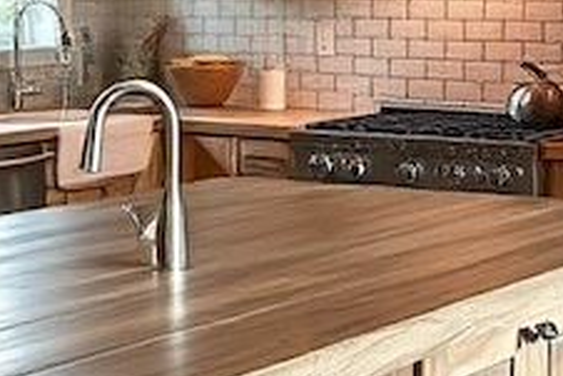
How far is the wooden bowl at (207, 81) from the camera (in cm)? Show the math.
Edge pixels: (167, 74), (244, 74)
True span ≈ 29.3 cm
Apparent span = 244 - 167 = 77 px
Focal length ≈ 2040 px
Depth = focal length · true span / apparent span = 2040 · 29.3 / 77 = 776.3 cm
